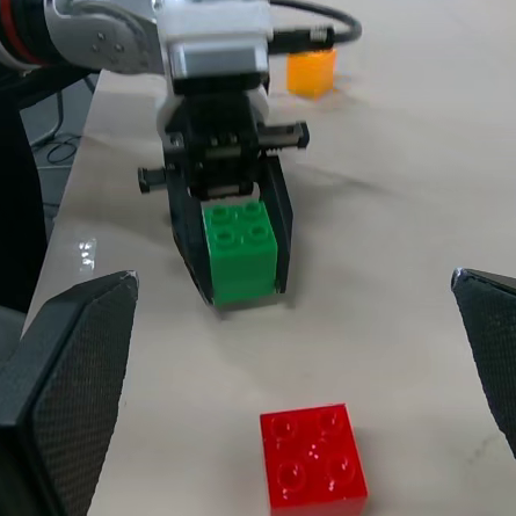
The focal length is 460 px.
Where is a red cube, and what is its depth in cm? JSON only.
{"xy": [311, 455], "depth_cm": 14.7}
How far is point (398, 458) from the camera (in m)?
0.171
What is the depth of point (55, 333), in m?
0.068
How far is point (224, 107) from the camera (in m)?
0.229
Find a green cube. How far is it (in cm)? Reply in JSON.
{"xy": [241, 242], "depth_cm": 19.9}
